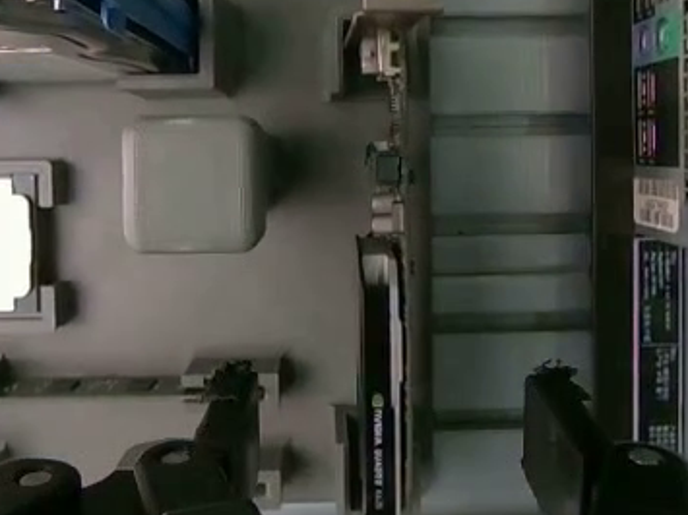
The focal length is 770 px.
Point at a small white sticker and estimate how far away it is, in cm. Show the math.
Pixel: (657, 196)
Opposite edges: (655, 228), (658, 179)
Apparent span = √((658 - 655)² + (228 - 179)²) = 49 px
True span ≈ 1.7 cm
Distance from the camera = focal length · true span / apparent span = 770 · 1.7 / 49 = 26.7 cm
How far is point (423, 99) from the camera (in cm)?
30.0
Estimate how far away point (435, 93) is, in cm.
30.3
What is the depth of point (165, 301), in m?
0.30
